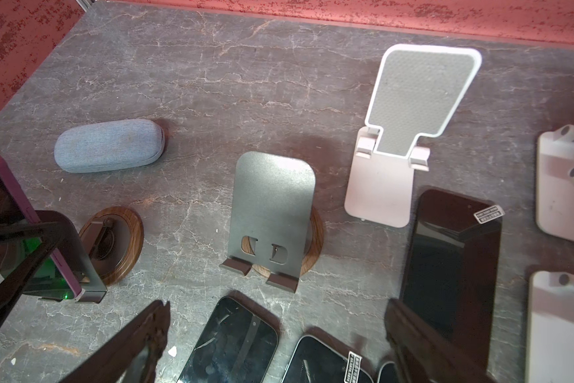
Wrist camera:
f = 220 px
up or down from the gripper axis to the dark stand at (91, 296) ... Down.
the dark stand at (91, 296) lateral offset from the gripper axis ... Left: 186 millimetres.
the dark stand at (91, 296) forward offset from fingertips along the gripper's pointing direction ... 101 millimetres.
